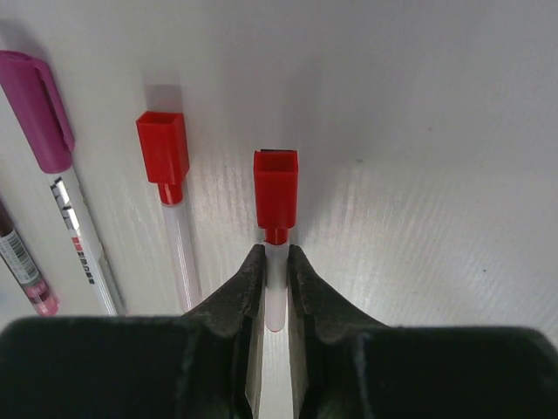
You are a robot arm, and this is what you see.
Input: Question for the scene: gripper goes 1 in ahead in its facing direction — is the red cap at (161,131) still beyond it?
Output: no
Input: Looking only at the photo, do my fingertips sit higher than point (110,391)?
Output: yes
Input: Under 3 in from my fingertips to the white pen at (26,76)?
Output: no
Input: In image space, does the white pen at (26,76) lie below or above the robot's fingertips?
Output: above
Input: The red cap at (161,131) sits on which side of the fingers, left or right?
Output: left
